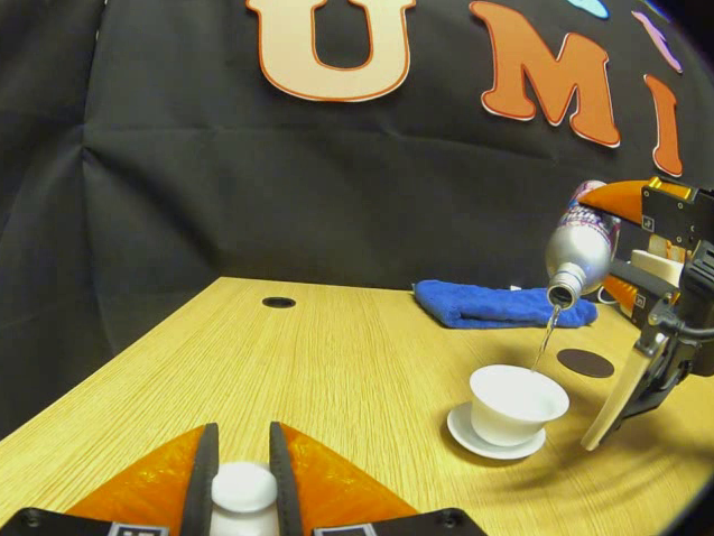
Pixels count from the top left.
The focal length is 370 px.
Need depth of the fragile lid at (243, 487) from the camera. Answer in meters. ~0.090 m
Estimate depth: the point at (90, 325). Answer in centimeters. ~58.1 cm
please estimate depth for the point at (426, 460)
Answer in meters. ~0.235 m
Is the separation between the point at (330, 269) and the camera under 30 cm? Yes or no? No
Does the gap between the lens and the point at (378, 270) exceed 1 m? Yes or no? No
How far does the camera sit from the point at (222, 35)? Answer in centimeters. ~54.7 cm
